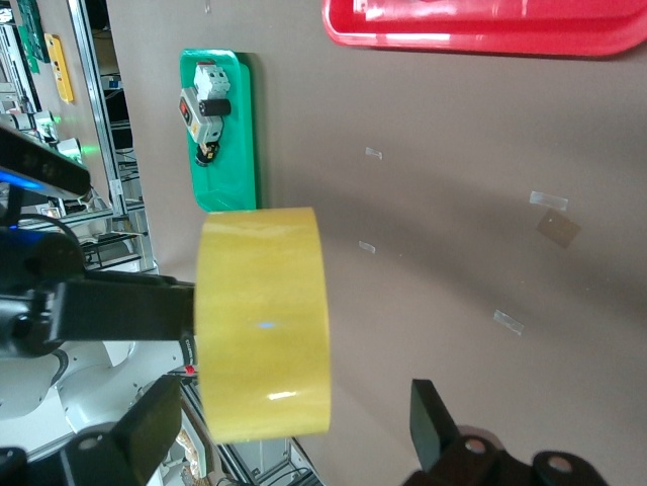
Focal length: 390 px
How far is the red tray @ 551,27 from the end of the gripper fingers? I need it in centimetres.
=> 31.2 cm
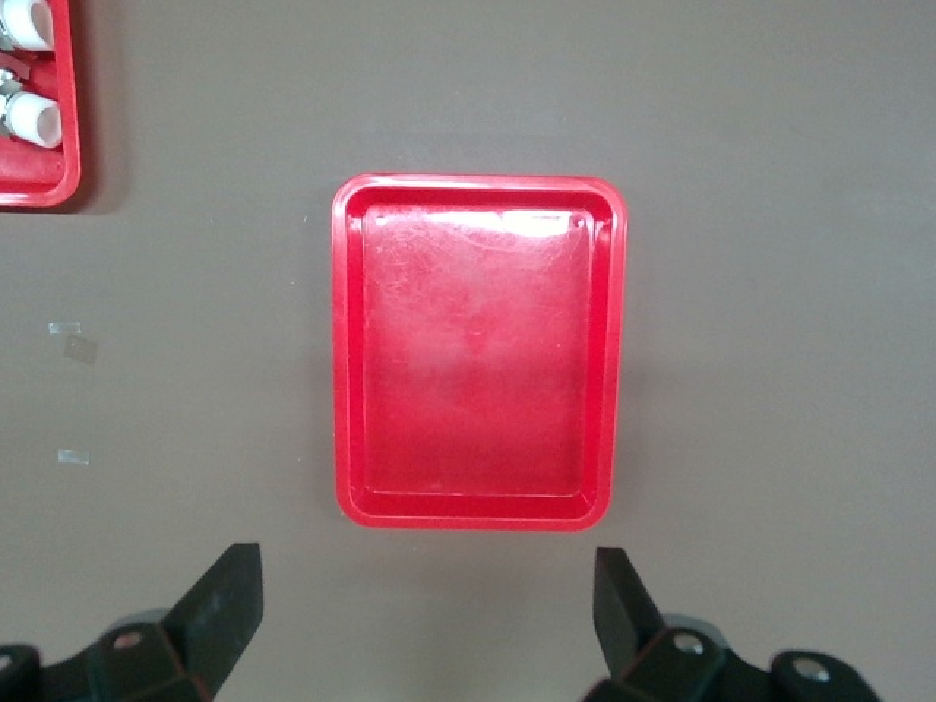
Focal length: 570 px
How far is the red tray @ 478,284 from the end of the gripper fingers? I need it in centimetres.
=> 39.7 cm
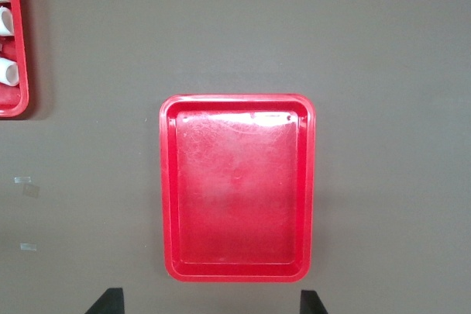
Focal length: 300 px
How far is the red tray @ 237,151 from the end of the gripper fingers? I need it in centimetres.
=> 39.7 cm
